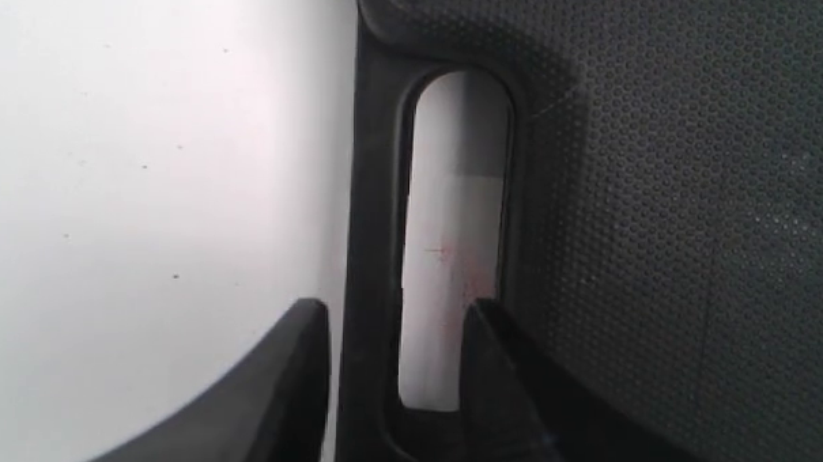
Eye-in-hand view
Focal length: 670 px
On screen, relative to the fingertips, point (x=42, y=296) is higher.
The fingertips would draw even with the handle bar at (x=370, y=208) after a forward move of 4.8 centimeters.
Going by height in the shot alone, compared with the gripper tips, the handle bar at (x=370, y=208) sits higher.
